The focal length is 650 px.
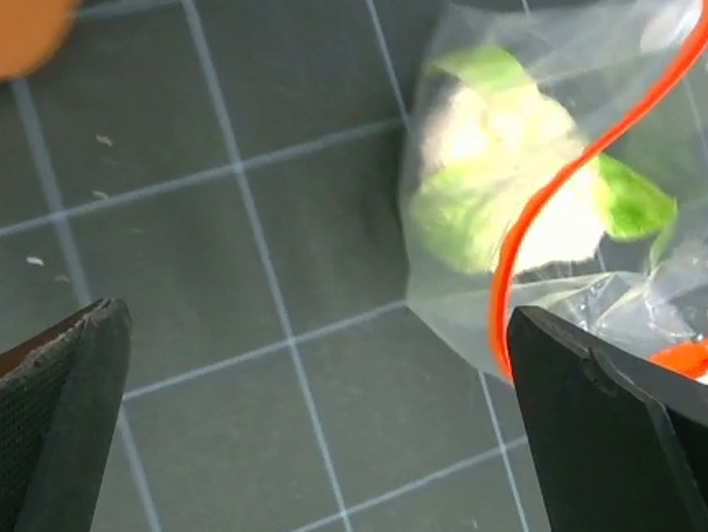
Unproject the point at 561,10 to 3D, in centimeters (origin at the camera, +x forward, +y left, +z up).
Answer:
(43.0, -13.9, 17.1)

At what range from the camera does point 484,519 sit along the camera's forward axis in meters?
0.413

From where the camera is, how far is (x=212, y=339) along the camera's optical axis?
1.230 ft

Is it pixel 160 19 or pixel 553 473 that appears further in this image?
pixel 160 19

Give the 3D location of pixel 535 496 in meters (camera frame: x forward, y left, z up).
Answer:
(0.421, -0.116, -0.147)

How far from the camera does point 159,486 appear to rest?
0.367m

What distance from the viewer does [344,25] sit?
15.57 inches

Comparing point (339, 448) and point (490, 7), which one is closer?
point (339, 448)

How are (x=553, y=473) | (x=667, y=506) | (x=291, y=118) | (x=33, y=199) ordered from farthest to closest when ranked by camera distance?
(x=291, y=118)
(x=33, y=199)
(x=553, y=473)
(x=667, y=506)

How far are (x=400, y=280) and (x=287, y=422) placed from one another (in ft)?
0.356

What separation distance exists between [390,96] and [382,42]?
35 millimetres

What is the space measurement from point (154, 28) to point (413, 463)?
0.303 meters

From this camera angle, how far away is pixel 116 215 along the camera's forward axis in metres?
0.363

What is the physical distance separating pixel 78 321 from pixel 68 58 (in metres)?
0.284

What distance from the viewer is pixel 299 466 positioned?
38.6 cm

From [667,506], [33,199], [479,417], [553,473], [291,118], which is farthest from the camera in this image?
[479,417]

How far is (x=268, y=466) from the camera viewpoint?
382 millimetres

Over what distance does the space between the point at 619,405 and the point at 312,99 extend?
324 mm

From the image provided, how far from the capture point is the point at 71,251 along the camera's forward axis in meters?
0.357

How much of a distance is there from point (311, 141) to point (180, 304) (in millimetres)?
124

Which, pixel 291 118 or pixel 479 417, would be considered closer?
pixel 291 118

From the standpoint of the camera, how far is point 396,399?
1.314 feet

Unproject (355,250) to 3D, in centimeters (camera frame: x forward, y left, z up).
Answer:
(39.5, -0.1, 1.0)
